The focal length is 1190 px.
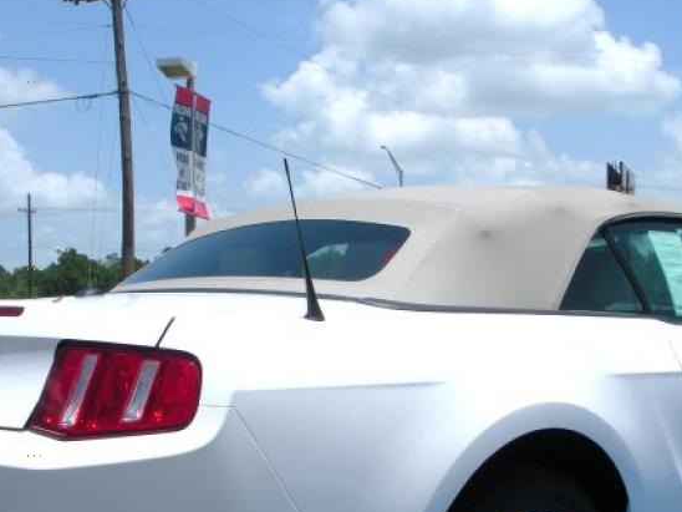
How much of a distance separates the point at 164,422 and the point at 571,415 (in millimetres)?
1163

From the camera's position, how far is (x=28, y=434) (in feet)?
9.49

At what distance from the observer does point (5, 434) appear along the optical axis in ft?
9.66

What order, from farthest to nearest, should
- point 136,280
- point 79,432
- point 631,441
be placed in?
1. point 136,280
2. point 631,441
3. point 79,432

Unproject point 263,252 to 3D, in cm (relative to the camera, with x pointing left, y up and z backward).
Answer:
(25, 1, -390)

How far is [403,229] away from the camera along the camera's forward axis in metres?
3.61

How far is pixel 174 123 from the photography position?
16350mm

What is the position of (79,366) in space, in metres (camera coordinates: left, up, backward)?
(0.63, -0.27, -2.89)

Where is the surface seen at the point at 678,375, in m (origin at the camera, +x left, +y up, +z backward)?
(-1.06, -0.37, -3.64)

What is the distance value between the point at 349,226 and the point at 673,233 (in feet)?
3.94

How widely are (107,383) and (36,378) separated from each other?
0.26 m

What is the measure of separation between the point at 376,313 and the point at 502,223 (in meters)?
0.70

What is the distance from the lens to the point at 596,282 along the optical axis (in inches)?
146

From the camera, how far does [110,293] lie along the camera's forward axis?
4036 mm

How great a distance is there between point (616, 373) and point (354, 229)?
3.08ft

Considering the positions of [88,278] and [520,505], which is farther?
[88,278]

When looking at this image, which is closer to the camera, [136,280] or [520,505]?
[520,505]

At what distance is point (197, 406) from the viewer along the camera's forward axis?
2708 mm

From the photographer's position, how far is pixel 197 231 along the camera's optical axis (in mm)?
4517

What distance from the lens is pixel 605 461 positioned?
3.40m

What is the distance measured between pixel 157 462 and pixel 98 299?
93 cm

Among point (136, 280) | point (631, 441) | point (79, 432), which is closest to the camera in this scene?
point (79, 432)
